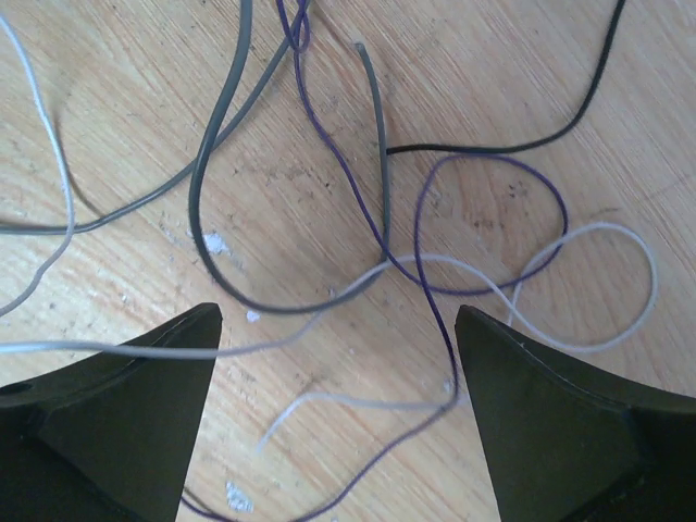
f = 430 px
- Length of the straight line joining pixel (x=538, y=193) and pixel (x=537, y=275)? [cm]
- approx 3.6 centimeters
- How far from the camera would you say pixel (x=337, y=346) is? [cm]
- I'd estimate 18.5 centimeters.
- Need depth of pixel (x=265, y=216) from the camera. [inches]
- Maybe 6.8 inches.
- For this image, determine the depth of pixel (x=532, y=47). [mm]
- Roughly 173 millimeters from the viewpoint.
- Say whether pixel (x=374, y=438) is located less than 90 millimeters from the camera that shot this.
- no
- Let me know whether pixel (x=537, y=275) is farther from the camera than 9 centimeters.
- yes
